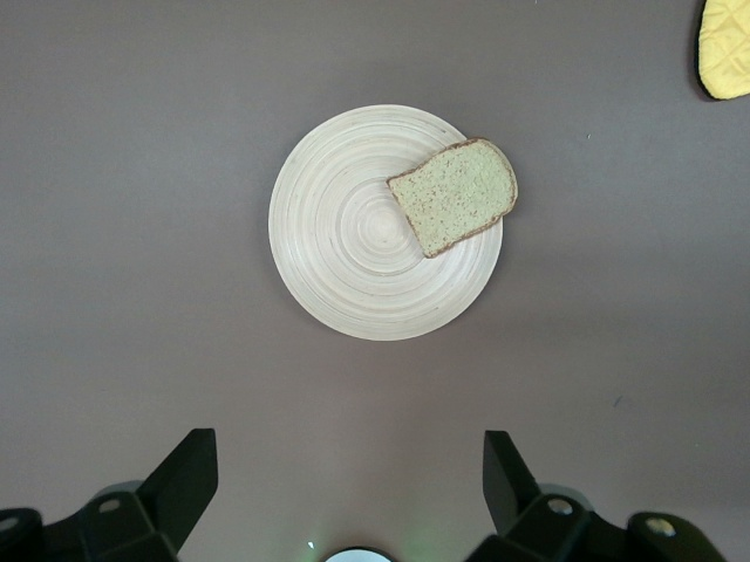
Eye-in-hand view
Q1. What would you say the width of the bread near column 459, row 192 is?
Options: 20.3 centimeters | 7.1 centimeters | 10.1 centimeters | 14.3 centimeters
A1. 14.3 centimeters

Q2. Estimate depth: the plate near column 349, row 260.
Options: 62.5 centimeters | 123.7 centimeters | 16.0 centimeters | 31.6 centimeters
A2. 62.5 centimeters

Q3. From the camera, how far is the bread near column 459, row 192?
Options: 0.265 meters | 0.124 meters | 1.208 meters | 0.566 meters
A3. 0.566 meters

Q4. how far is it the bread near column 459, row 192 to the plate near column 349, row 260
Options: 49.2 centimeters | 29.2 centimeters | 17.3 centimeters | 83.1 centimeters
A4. 17.3 centimeters

